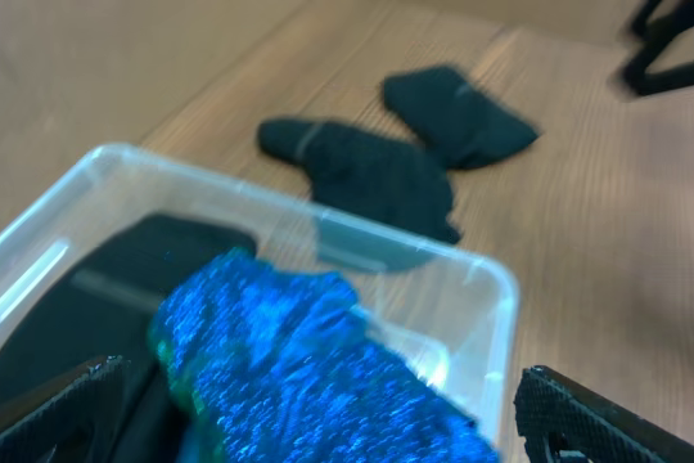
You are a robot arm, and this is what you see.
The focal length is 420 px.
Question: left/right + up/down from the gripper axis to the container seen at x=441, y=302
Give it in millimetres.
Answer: 100 right, then 138 down

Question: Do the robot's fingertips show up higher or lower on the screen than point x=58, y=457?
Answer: higher

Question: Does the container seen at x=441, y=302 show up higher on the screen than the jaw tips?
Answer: yes

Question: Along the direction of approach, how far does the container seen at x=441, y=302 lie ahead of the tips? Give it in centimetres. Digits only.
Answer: 22.2

